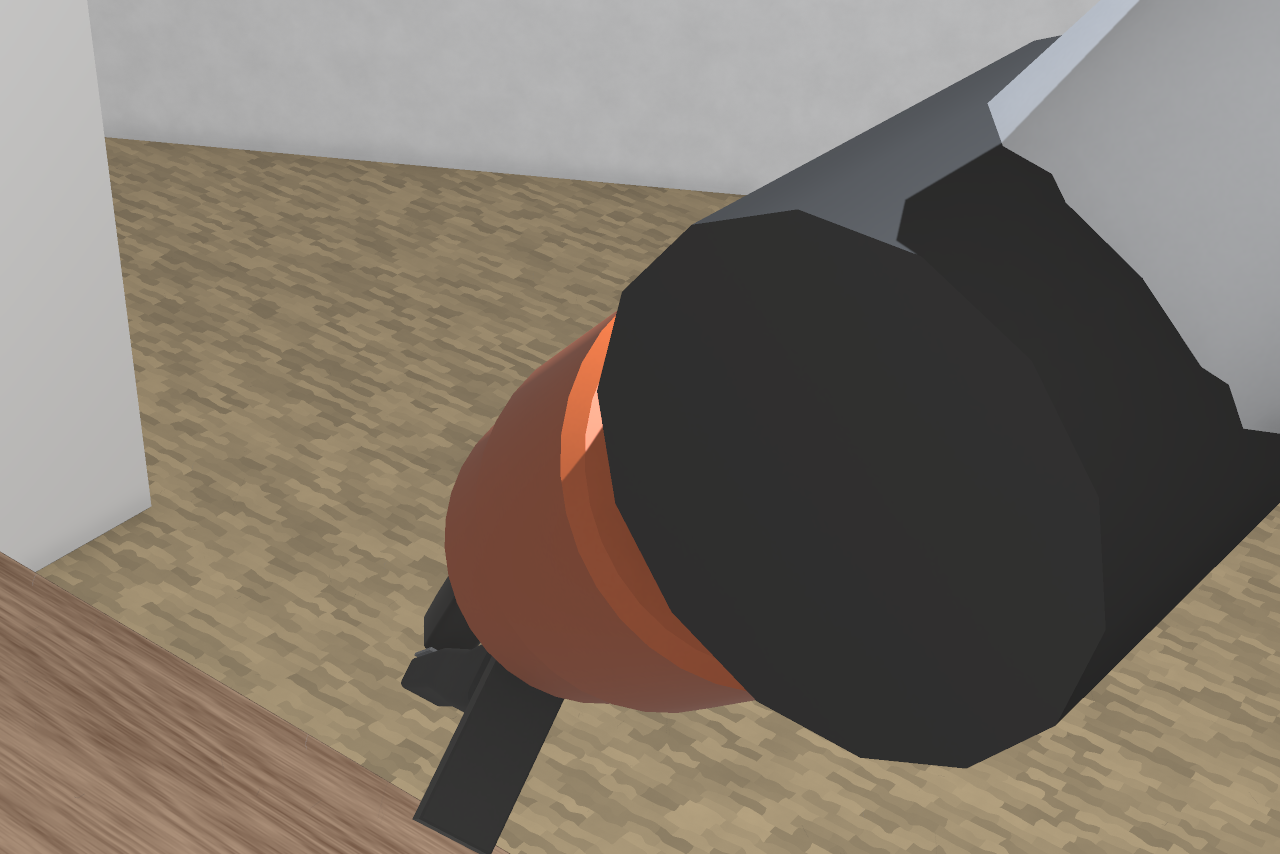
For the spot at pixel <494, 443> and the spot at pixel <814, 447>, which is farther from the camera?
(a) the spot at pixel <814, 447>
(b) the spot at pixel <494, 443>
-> b
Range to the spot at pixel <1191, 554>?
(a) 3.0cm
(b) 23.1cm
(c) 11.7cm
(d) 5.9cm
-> b
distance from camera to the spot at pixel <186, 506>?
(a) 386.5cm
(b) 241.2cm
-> b
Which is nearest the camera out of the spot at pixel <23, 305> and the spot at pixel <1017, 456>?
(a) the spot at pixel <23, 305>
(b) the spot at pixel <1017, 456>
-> b
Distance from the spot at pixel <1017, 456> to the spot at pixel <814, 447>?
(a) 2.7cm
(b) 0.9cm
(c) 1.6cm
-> a
